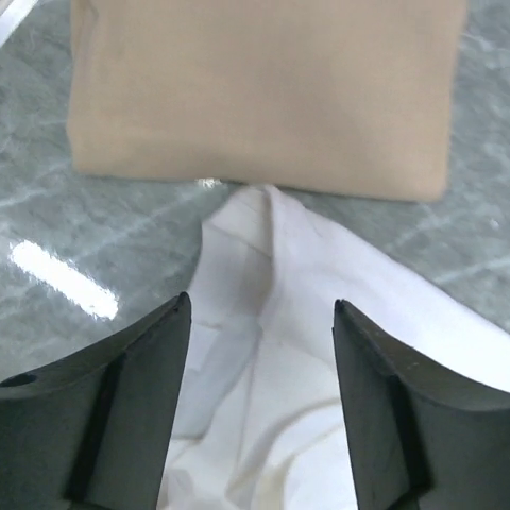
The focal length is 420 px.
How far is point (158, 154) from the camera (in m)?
0.22
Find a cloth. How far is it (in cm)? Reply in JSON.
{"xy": [313, 95], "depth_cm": 24.6}
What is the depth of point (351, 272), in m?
0.30
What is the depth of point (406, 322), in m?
0.31
